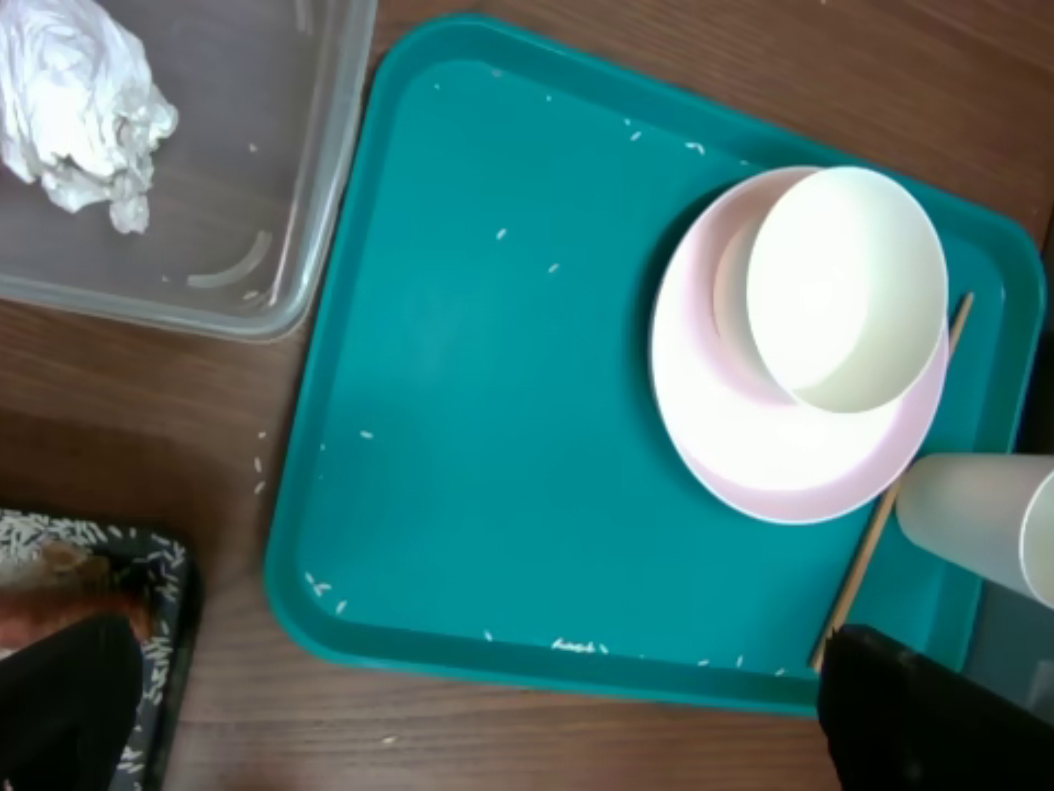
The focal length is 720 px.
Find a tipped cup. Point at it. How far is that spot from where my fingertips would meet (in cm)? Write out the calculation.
Where the fingertips would meet: pixel (475, 650), depth ≈ 9.5 cm
Tipped cup: pixel (1019, 528), depth ≈ 33.5 cm
Ahead = object depth - fingertip depth = 33.5 - 9.5 = 24.0 cm
Right of the fingertips ≈ 25.6 cm
Down from the fingertips ≈ 2.8 cm
Total distance = √(ahead² + right² + down²) = √(24.0² + 25.6² + 2.8²) = 35.2 cm
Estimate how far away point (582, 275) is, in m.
0.356
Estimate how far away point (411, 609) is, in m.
0.346
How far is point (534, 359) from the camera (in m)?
0.353
